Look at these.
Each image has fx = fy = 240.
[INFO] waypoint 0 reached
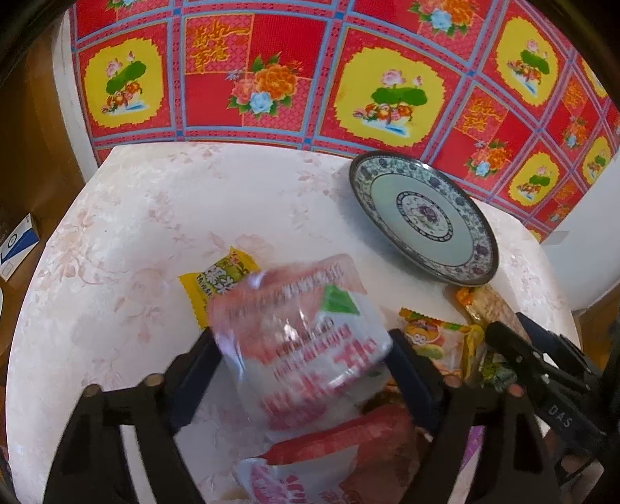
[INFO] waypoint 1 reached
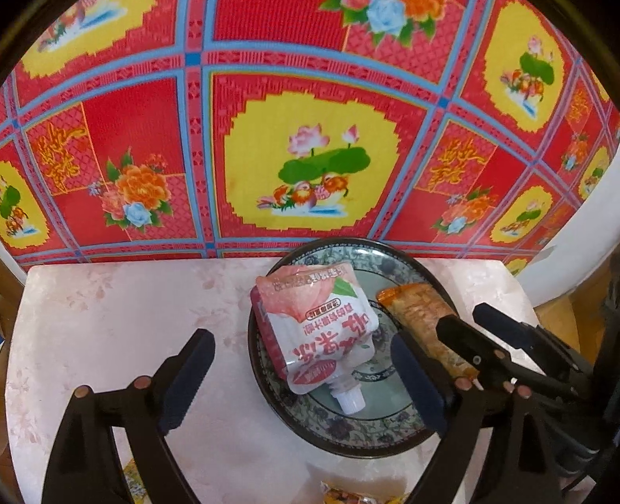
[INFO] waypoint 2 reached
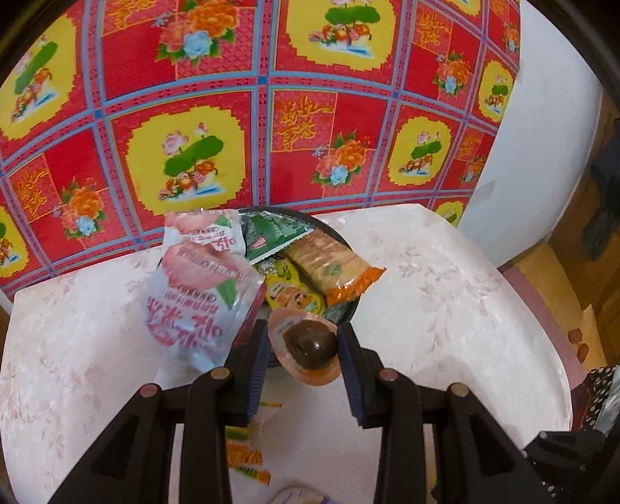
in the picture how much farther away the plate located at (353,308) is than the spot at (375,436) 52 mm
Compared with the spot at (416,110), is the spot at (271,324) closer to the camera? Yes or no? yes
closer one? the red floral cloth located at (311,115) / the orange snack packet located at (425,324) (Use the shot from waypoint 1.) the red floral cloth
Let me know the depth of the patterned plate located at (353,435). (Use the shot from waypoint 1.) 117 mm
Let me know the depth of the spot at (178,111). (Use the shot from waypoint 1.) 101 mm
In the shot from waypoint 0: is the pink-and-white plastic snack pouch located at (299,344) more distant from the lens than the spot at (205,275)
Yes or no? no
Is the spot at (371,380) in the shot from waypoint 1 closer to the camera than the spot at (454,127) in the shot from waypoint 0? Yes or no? yes
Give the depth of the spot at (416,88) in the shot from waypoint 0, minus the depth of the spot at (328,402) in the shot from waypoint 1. 57 mm
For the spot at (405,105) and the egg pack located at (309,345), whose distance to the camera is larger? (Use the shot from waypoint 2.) the spot at (405,105)
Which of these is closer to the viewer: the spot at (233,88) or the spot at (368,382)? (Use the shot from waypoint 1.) the spot at (233,88)
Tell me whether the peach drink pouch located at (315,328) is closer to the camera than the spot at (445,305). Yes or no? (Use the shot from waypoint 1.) yes
